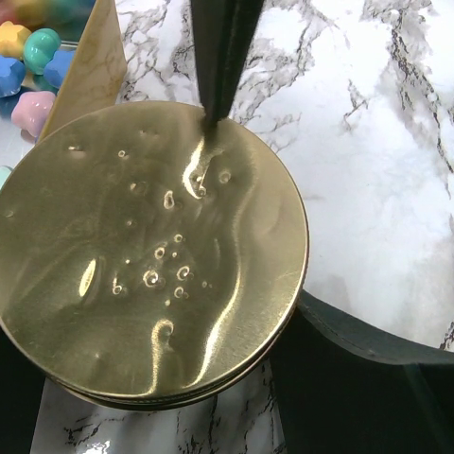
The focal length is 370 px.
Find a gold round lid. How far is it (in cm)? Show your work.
Location: (148, 238)
Edges: (59, 382), (233, 121)
Size in pixels = sqrt((233 - 59)^2 + (382 - 121)^2) = 314 px
Actual size ≈ 7.9 cm
Distance = focal length * actual size / size in pixels = 370 * 7.9 / 314 = 9.3 cm
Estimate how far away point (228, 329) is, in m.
0.08
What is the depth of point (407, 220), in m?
0.17
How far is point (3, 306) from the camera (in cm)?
8.4
